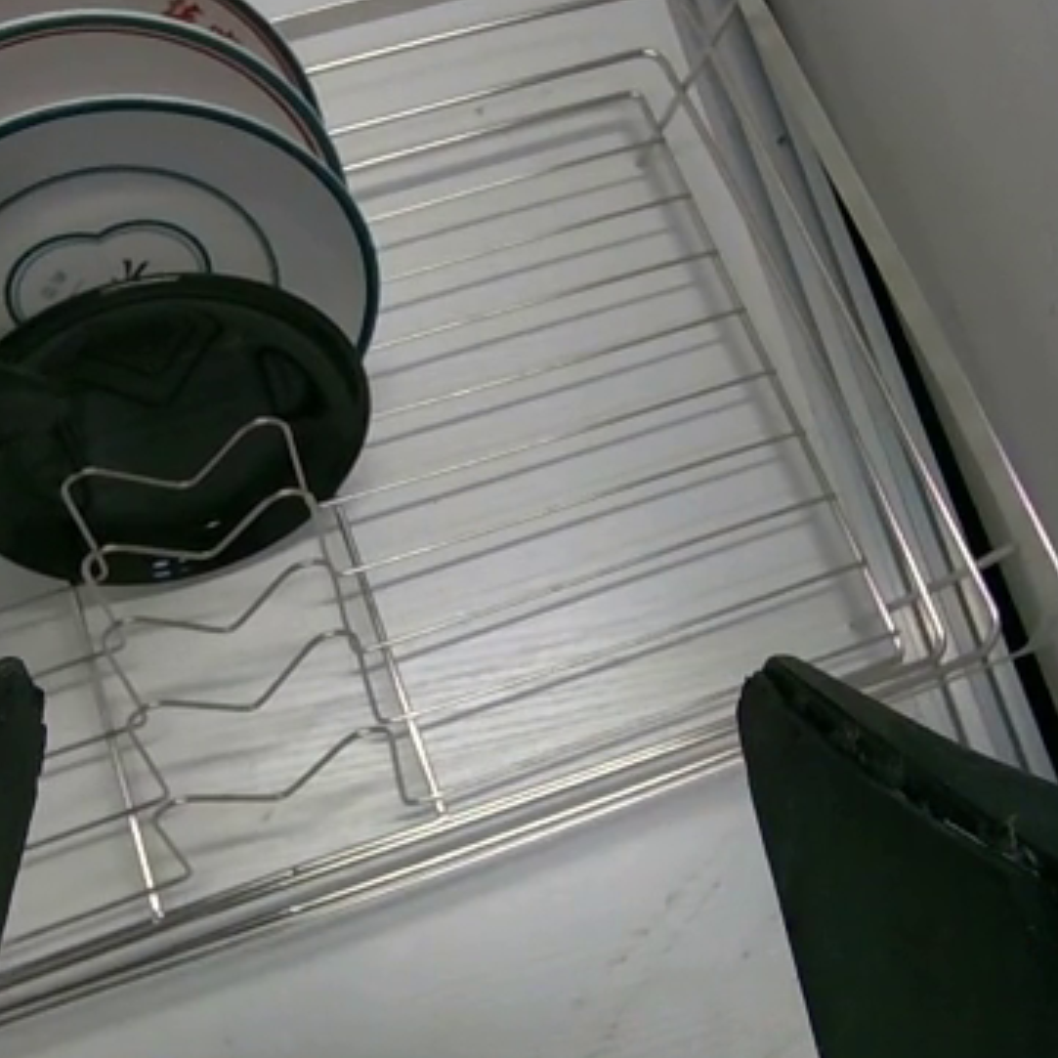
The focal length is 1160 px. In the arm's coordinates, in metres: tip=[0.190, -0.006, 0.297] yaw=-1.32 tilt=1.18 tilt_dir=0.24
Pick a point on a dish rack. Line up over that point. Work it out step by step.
Dish rack: at (643, 476)
Where the gripper would land: (380, 828)
Offset right in the picture ≈ 0.113 m
Offset up in the picture ≈ 0.142 m
Picture right, in the arm's axes = (cos(yaw), sin(yaw)) = (cos(-1.32), sin(-1.32)) = (0.248, -0.969)
Picture up, in the arm's axes = (-sin(yaw), cos(yaw)) = (0.969, 0.248)
Move = offset right × picture right + offset up × picture up = 0.113 × (0.248, -0.969) + 0.142 × (0.969, 0.248) = (0.166, -0.074) m
New position = tip + move = (0.190, -0.006) + (0.166, -0.074) = (0.356, -0.080) m
Length of the move = √(0.166² + (-0.074)²) = 0.182 m
Lined up before the move (within 0.02 m)? 0.182 ≥ 0.02, so no
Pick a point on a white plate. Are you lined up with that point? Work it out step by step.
White plate: at (77, 197)
Where the gripper would land: (380, 828)
Offset right in the picture ≈ -0.096 m
Offset up in the picture ≈ 0.187 m
Picture right, in the arm's axes = (cos(yaw), sin(yaw)) = (cos(-1.32), sin(-1.32)) = (0.248, -0.969)
Picture up, in the arm's axes = (-sin(yaw), cos(yaw)) = (0.969, 0.248)
Move = offset right × picture right + offset up × picture up = -0.096 × (0.248, -0.969) + 0.187 × (0.969, 0.248) = (0.157, 0.139) m
New position = tip + move = (0.190, -0.006) + (0.157, 0.139) = (0.347, 0.133) m
Length of the move = √(0.157² + 0.139²) = 0.210 m
Lined up (within 0.02 m)? 0.210 ≥ 0.02, so no
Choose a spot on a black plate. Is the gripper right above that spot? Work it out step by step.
Black plate: at (168, 361)
Where the gripper would land: (380, 828)
Offset right in the picture ≈ -0.069 m
Offset up in the picture ≈ 0.143 m
Picture right, in the arm's axes = (cos(yaw), sin(yaw)) = (cos(-1.32), sin(-1.32)) = (0.248, -0.969)
Picture up, in the arm's axes = (-sin(yaw), cos(yaw)) = (0.969, 0.248)
Move = offset right × picture right + offset up × picture up = -0.069 × (0.248, -0.969) + 0.143 × (0.969, 0.248) = (0.121, 0.102) m
New position = tip + move = (0.190, -0.006) + (0.121, 0.102) = (0.311, 0.096) m
Length of the move = √(0.121² + 0.102²) = 0.158 m
Lined up (within 0.02 m)? 0.158 ≥ 0.02, so no
